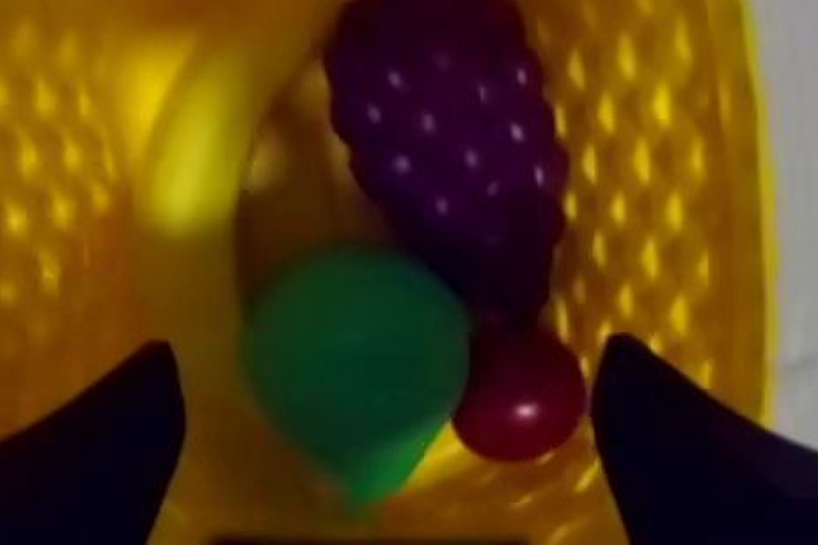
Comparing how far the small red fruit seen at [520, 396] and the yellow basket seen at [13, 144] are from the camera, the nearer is the yellow basket.
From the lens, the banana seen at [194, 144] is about 17.0 cm away.
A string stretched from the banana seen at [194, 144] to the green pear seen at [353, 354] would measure 6.7 cm.
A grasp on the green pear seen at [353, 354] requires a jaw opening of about 5.6 cm.
